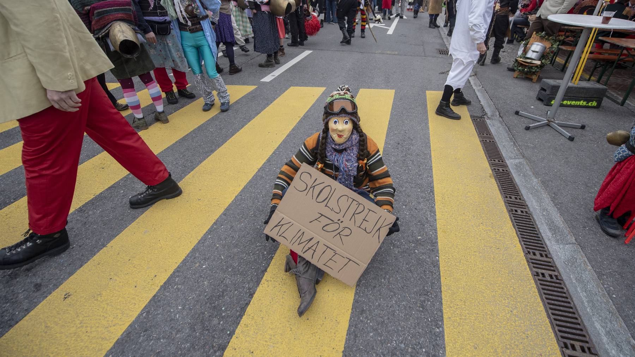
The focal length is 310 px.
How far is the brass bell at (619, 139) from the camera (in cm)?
250.4
